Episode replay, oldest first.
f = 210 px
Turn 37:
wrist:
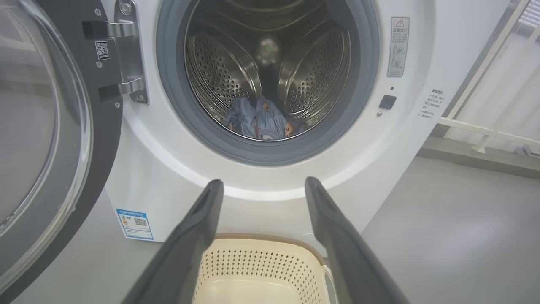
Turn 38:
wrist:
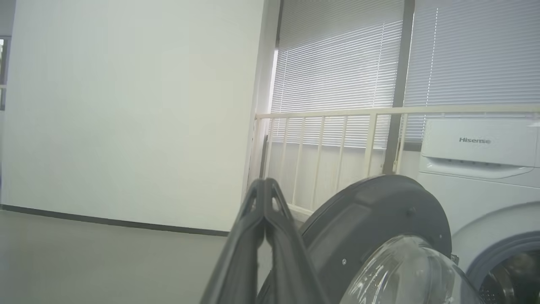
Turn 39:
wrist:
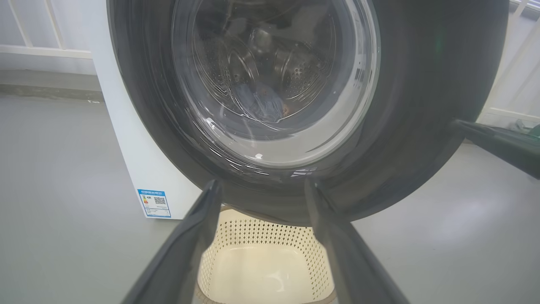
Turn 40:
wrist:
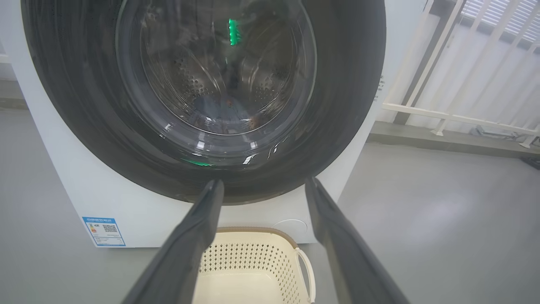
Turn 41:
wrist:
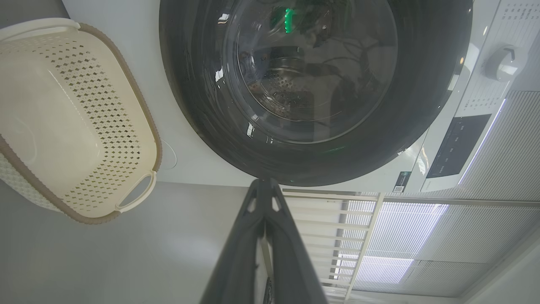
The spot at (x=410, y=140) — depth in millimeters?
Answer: 338 mm.
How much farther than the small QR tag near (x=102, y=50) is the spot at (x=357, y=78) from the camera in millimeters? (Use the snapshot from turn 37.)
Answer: 80 mm.
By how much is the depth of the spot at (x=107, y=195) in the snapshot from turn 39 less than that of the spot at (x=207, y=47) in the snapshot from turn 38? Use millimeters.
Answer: 664 mm.
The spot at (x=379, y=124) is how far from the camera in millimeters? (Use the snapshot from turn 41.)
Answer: 353 mm.
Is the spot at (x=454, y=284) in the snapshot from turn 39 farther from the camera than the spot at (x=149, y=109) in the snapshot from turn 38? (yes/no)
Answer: No.
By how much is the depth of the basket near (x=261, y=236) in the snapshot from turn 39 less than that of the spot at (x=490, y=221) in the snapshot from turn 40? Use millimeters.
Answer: 258 mm.
